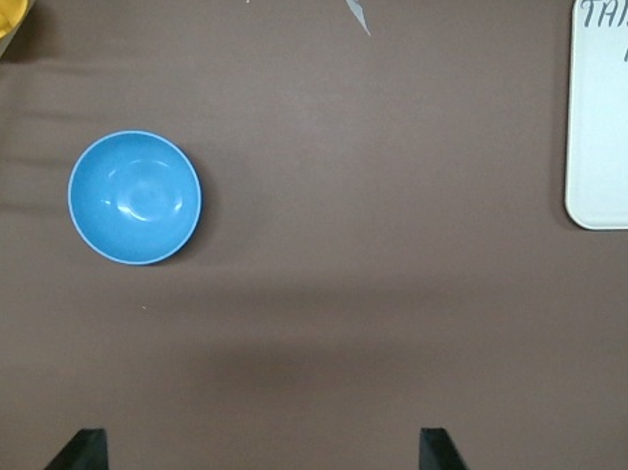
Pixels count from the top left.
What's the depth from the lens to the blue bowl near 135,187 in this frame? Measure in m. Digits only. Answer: 0.565
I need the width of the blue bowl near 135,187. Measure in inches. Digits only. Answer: 5.2
